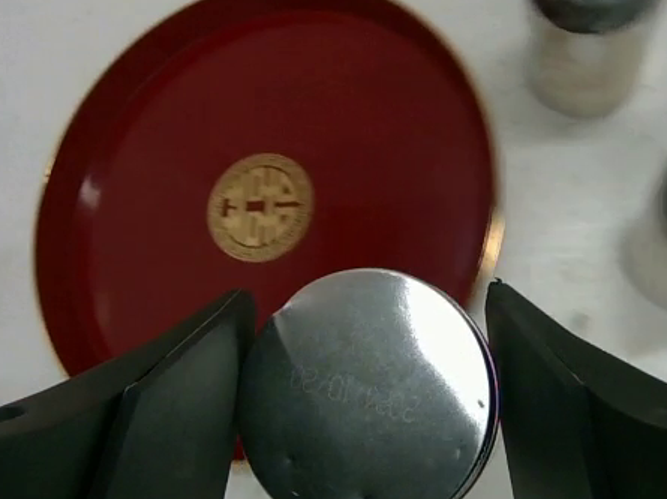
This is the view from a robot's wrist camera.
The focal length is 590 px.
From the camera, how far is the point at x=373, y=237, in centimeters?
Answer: roughly 34.3 centimeters
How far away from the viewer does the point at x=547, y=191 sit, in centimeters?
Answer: roughly 31.8 centimeters
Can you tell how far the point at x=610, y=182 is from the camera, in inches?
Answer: roughly 12.1 inches
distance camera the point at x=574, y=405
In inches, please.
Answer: roughly 3.0 inches
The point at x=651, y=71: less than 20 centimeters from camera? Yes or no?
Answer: no
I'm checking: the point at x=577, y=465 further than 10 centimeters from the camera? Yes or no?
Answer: no
